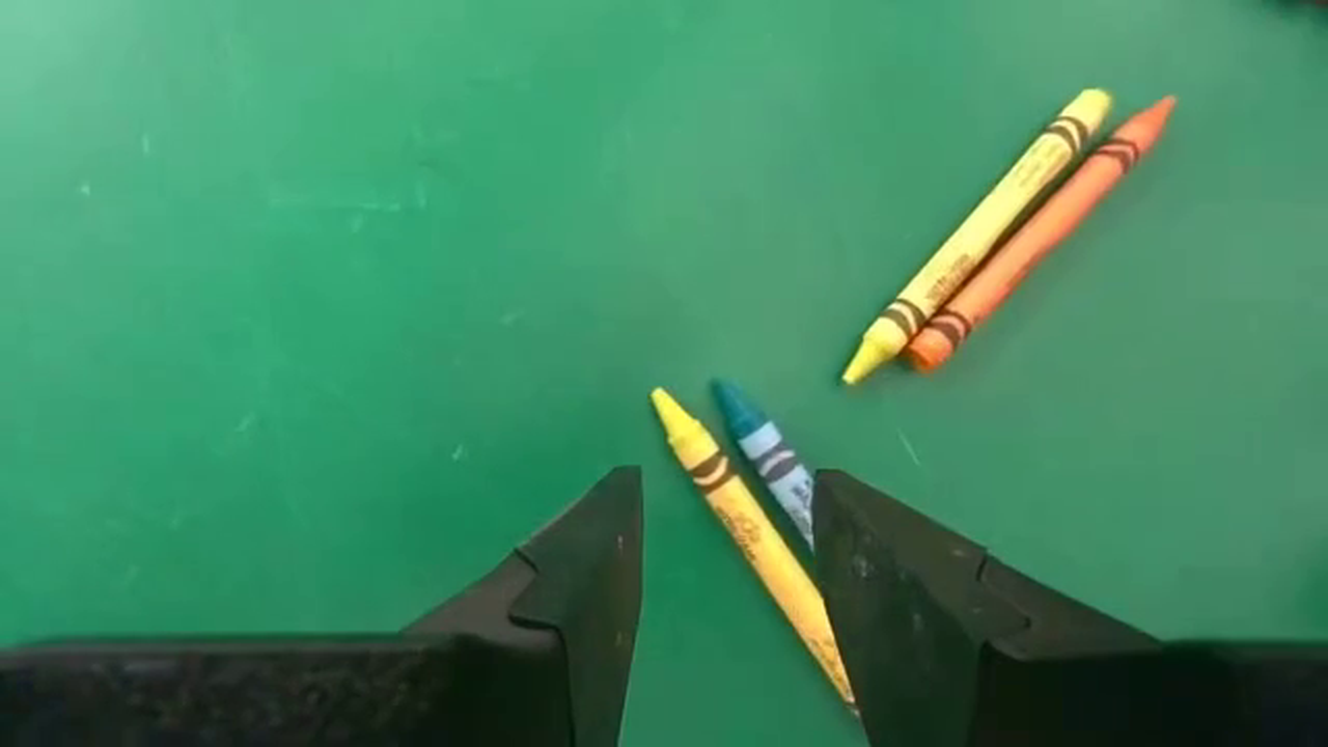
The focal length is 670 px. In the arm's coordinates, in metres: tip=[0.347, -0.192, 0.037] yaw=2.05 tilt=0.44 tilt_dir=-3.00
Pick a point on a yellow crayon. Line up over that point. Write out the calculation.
Yellow crayon: pixel (1071, 127)
Where the gripper would land: (694, 479)
Offset right in the picture ≈ 0.088 m
Offset up in the picture ≈ 0.080 m
Picture right, in the arm's axes = (cos(yaw), sin(yaw)) = (cos(2.05), sin(2.05)) = (-0.461, 0.887)
Picture up, in the arm's axes = (-sin(yaw), cos(yaw)) = (-0.887, -0.461)
Move = offset right × picture right + offset up × picture up = 0.088 × (-0.461, 0.887) + 0.080 × (-0.887, -0.461) = (-0.112, 0.041) m
New position = tip + move = (0.347, -0.192) + (-0.112, 0.041) = (0.235, -0.151) m
Distance to move = √((-0.112)² + 0.041²) = 0.119 m
Already lined up (within 0.02 m)? 0.119 ≥ 0.02, so no
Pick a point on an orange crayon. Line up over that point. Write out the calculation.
Orange crayon: pixel (1113, 158)
Where the gripper would land: (694, 479)
Offset right in the picture ≈ 0.099 m
Offset up in the picture ≈ 0.073 m
Picture right, in the arm's axes = (cos(yaw), sin(yaw)) = (cos(2.05), sin(2.05)) = (-0.461, 0.887)
Picture up, in the arm's axes = (-sin(yaw), cos(yaw)) = (-0.887, -0.461)
Move = offset right × picture right + offset up × picture up = 0.099 × (-0.461, 0.887) + 0.073 × (-0.887, -0.461) = (-0.110, 0.054) m
New position = tip + move = (0.347, -0.192) + (-0.110, 0.054) = (0.237, -0.138) m
Distance to move = √((-0.110)² + 0.054²) = 0.123 m
Already lined up (within 0.02 m)? 0.123 ≥ 0.02, so no
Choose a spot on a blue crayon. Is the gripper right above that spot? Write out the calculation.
Blue crayon: pixel (754, 432)
Where the gripper would land: (694, 479)
Offset right in the picture ≈ 0.013 m
Offset up in the picture ≈ 0.010 m
Picture right, in the arm's axes = (cos(yaw), sin(yaw)) = (cos(2.05), sin(2.05)) = (-0.461, 0.887)
Picture up, in the arm's axes = (-sin(yaw), cos(yaw)) = (-0.887, -0.461)
Move = offset right × picture right + offset up × picture up = 0.013 × (-0.461, 0.887) + 0.010 × (-0.887, -0.461) = (-0.015, 0.007) m
New position = tip + move = (0.347, -0.192) + (-0.015, 0.007) = (0.332, -0.185) m
Distance to move = √((-0.015)² + 0.007²) = 0.017 m
Lined up (within 0.02 m)? 0.017 < 0.02, so yes
